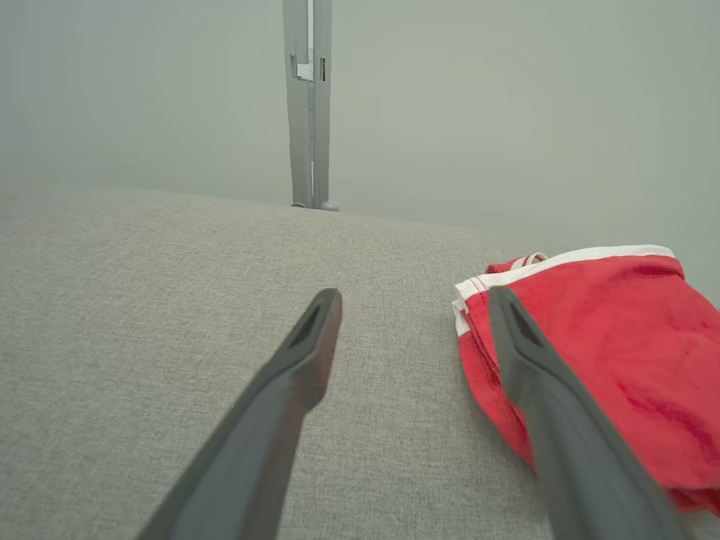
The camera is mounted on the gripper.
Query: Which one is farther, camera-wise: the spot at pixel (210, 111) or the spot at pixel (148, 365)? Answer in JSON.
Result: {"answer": "spot at pixel (210, 111)"}
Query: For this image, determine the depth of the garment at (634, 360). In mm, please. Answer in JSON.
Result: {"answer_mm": 186}
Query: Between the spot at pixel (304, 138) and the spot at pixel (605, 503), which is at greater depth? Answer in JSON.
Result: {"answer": "spot at pixel (304, 138)"}
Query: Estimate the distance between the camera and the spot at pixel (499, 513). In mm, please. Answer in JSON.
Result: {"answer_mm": 174}
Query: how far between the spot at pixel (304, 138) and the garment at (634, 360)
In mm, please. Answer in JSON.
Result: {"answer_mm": 650}
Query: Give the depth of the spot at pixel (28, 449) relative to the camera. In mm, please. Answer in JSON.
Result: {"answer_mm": 191}
